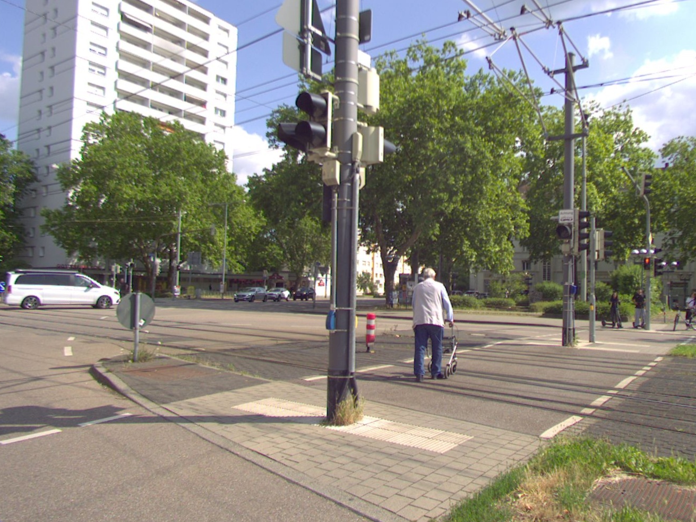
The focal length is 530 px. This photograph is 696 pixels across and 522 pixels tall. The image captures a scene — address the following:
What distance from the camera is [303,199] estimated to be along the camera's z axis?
35707 mm

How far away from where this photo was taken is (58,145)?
77216mm

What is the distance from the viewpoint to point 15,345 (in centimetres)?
1308

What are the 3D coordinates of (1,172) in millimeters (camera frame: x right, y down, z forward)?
(-43738, -10928, 72391)

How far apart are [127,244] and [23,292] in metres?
40.5

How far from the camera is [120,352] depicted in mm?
11906

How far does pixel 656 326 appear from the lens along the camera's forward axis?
80.2ft

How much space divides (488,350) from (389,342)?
292 centimetres

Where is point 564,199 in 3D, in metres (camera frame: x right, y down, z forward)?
(23.62, -6.53, 55.71)

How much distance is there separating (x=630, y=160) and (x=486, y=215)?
34596 millimetres

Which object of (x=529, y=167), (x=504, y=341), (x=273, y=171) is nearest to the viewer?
(x=504, y=341)

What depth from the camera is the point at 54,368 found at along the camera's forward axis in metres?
9.49

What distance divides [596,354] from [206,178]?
212 ft

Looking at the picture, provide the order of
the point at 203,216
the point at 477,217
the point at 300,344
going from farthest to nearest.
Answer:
the point at 203,216 → the point at 477,217 → the point at 300,344

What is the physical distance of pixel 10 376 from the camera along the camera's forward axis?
29.0 ft

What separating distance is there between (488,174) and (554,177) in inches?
1471

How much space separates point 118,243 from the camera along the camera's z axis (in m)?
60.3

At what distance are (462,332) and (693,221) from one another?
1595 inches

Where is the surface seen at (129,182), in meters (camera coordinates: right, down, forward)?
(-23.53, -8.33, 60.41)

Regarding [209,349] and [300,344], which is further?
[300,344]

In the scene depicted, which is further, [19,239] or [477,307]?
[19,239]

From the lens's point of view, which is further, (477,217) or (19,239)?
(19,239)

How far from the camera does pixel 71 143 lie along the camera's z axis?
7499cm
